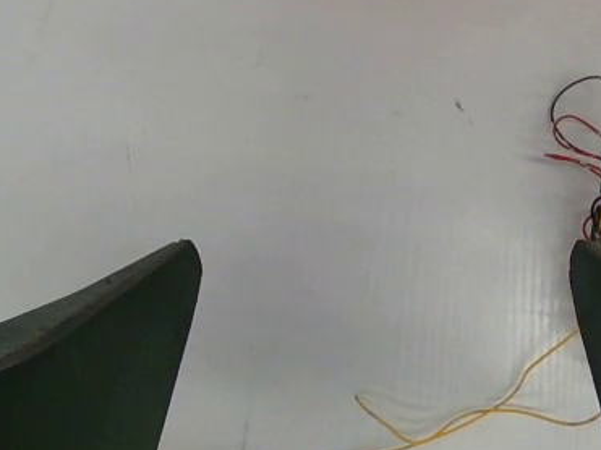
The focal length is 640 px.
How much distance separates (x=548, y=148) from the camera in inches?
12.51

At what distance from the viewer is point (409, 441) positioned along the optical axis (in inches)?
12.52

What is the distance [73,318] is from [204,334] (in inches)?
9.81

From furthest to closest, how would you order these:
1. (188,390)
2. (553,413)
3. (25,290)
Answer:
(25,290) > (188,390) > (553,413)

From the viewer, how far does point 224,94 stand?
359 mm

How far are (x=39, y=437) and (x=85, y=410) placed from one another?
0.039 feet

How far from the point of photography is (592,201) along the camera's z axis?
1.019ft

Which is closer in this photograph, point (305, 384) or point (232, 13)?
point (305, 384)

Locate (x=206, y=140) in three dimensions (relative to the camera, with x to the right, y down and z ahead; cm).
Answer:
(-5.4, -4.7, 35.8)

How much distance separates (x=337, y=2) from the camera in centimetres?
35.0

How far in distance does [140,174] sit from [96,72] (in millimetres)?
68

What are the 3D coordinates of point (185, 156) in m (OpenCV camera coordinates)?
(-0.066, -0.038, 0.360)

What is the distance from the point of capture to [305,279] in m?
0.339

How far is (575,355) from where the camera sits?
0.306 m

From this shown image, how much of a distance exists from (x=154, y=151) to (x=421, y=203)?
15.3 centimetres

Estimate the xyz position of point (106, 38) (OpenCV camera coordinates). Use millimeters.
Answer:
(-115, -110, 378)

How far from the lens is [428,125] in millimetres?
333

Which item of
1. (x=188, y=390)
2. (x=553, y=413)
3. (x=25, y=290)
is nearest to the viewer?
(x=553, y=413)

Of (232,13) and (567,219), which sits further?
(232,13)

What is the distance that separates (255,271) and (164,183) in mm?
72

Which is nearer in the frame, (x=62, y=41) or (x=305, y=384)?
(x=305, y=384)

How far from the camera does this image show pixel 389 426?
1.054ft

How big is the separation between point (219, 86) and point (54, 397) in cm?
28.6
